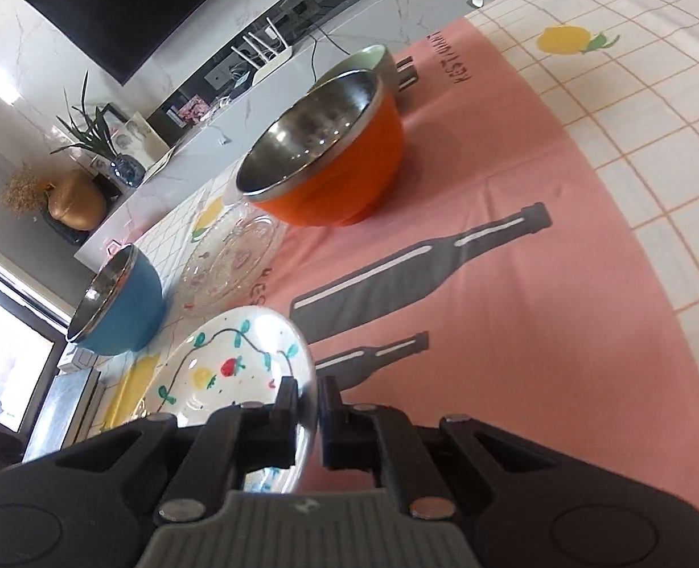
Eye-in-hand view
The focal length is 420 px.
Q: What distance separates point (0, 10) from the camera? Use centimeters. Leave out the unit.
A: 120.0
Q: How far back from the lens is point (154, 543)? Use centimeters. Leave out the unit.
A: 4.4
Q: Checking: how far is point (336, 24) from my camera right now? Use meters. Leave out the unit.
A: 1.261
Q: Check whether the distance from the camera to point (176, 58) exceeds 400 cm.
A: No.
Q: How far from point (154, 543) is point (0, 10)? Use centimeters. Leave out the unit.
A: 241.7
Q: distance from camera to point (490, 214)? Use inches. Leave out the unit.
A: 8.8
